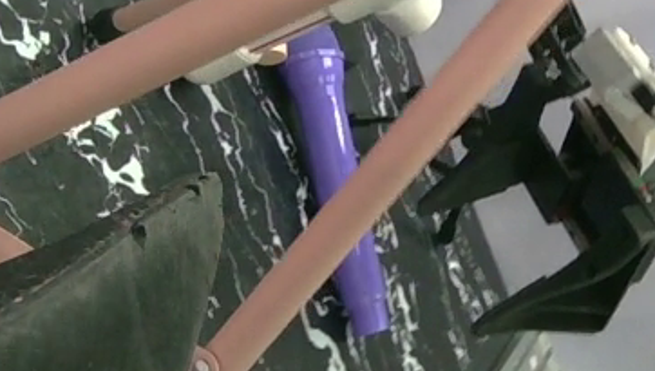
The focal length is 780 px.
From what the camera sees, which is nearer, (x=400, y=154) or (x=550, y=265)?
(x=400, y=154)

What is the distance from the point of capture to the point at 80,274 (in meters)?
0.10

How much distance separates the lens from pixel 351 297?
559 mm

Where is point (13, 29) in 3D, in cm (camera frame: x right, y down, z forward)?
(-15.0, -7.7, 40.3)

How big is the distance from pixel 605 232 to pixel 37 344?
0.39m

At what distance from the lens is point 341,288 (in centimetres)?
56.4

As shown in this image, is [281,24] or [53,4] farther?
[53,4]

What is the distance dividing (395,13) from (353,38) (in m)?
0.29

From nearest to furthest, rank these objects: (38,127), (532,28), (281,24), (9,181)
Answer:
(532,28) → (281,24) → (38,127) → (9,181)

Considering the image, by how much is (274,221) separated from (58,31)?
0.601ft

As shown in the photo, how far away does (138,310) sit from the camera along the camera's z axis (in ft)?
0.39

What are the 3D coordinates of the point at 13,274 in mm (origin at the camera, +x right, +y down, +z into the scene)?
(-37, 10, 103)

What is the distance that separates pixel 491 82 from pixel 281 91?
41.0 cm

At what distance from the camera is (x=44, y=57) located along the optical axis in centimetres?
41.4

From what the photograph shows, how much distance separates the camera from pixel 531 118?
47.4 centimetres

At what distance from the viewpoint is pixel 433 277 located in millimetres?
714

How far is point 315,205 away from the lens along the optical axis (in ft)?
1.93

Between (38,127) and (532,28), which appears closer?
(532,28)

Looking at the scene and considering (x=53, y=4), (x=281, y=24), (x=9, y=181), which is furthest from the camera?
(x=53, y=4)

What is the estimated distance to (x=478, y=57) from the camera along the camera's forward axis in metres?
0.20

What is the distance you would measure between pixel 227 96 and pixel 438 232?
0.30 m

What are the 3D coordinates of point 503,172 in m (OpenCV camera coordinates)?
(0.116, -0.008, 0.503)

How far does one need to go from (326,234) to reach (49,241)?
209 mm
